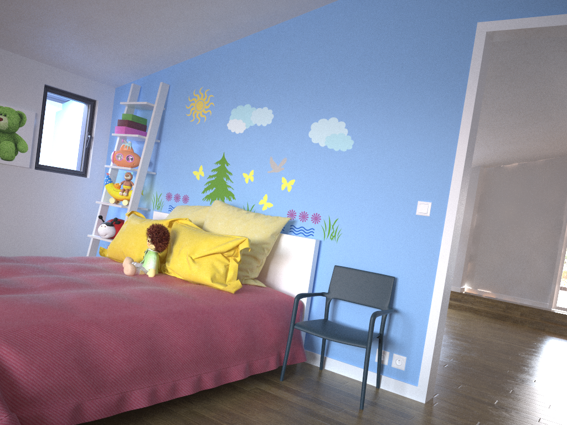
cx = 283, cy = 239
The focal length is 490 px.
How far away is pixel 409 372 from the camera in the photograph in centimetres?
283

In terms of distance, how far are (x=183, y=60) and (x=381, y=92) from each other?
1.79 meters

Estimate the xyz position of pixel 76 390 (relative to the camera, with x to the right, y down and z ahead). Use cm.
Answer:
(-74, 54, 175)

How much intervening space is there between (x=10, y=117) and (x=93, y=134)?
0.73 metres

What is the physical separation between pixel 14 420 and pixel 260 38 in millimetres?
2929

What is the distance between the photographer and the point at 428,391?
9.12 feet

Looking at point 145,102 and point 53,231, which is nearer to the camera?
point 145,102

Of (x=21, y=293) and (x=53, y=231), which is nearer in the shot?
(x=21, y=293)

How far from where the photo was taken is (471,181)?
8657 millimetres

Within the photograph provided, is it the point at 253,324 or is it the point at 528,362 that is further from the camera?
the point at 528,362

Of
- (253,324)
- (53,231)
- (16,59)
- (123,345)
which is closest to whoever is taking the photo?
(123,345)

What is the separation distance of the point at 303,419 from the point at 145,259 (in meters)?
1.31

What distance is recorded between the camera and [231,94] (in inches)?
145

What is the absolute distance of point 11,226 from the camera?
3.88m

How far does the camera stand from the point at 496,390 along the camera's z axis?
321cm

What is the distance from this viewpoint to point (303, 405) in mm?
2467

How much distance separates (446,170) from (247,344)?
4.78 feet

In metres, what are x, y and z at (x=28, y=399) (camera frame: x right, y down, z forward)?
(-0.84, 0.53, 1.62)

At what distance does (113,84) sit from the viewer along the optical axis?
4.38 m

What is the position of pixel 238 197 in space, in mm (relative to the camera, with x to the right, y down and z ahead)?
(-326, -305, 3591)

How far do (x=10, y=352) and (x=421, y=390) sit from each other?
210cm

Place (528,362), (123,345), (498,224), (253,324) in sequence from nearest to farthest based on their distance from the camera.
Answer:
(123,345) → (253,324) → (528,362) → (498,224)

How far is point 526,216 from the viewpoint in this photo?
843 centimetres
